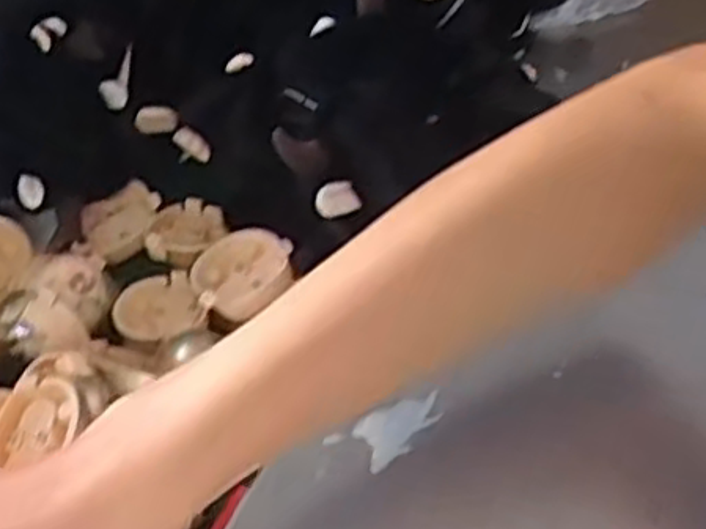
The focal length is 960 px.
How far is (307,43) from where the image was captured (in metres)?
0.470

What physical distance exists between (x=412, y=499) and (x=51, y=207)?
0.240 m

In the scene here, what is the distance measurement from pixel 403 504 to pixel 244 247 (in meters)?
0.151

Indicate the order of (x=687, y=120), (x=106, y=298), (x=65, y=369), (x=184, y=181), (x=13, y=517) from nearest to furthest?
(x=13, y=517), (x=687, y=120), (x=65, y=369), (x=106, y=298), (x=184, y=181)

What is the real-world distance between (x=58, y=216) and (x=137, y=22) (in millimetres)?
114

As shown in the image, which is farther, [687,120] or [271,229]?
[271,229]

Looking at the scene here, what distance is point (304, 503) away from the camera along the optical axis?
410 mm

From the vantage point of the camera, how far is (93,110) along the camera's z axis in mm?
510

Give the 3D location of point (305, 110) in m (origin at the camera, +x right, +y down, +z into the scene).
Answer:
(-0.023, -0.075, 0.463)

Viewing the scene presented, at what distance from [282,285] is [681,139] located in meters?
0.208

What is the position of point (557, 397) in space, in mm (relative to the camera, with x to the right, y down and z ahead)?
(98, 63, 467)

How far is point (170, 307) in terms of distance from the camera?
19.37 inches

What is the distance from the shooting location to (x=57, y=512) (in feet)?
0.971

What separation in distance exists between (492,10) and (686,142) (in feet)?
0.849

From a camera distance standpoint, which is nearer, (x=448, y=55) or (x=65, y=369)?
(x=65, y=369)

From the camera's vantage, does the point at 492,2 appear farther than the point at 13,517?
Yes

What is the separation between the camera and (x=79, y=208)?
20.43 inches

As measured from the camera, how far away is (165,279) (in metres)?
0.501

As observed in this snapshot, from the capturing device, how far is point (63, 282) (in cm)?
47.5

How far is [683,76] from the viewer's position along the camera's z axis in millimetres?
357

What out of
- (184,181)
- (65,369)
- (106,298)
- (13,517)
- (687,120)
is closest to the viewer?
(13,517)

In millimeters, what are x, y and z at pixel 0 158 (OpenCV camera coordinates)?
(-182, -55, 487)

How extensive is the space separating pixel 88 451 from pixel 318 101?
21.5cm
